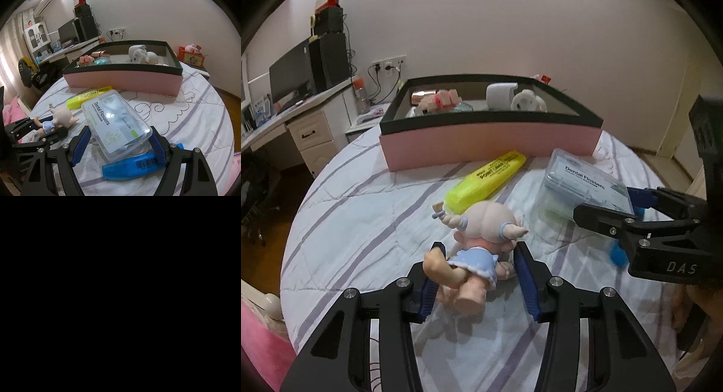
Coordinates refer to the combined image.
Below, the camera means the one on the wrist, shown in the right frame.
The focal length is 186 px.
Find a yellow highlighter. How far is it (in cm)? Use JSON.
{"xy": [485, 181], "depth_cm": 16.3}
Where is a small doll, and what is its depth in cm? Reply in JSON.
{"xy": [479, 241], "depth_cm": 10.4}
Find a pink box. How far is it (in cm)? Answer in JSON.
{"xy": [488, 145], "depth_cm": 19.4}
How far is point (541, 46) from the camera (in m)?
0.96
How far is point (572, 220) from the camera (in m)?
0.14
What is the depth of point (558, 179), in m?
0.13
